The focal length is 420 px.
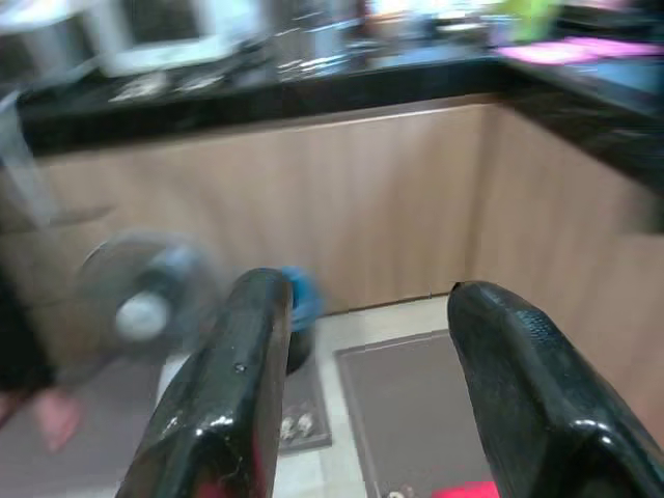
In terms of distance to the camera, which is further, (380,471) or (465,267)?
(465,267)

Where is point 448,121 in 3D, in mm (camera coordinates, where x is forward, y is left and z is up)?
(993, -260, 303)

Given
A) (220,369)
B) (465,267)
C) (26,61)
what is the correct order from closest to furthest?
(220,369) < (26,61) < (465,267)

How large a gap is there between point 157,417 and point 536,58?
102.3 centimetres

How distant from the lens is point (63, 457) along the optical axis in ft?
3.159

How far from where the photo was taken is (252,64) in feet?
3.200

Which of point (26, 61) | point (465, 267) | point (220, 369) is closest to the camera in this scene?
point (220, 369)

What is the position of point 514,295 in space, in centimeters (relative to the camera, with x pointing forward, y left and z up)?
(8.6, -3.6, -1.0)

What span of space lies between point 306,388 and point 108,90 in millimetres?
882

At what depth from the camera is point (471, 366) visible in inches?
3.54

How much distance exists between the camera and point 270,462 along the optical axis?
0.069m

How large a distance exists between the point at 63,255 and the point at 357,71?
86.4 cm

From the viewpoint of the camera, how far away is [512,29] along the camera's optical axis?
104.7 cm

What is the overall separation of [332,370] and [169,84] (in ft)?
2.744

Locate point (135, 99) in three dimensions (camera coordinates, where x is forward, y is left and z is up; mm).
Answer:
(868, 435, 316)

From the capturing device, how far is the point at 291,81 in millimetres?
893

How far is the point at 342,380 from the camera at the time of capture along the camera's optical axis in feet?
3.727

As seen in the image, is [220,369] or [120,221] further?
[120,221]

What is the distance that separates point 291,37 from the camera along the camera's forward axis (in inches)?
40.01

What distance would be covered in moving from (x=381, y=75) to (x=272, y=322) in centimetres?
93.5

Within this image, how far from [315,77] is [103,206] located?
1.924ft

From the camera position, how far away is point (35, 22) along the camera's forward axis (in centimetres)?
86.4

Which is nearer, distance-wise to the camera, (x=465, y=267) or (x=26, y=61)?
(x=26, y=61)
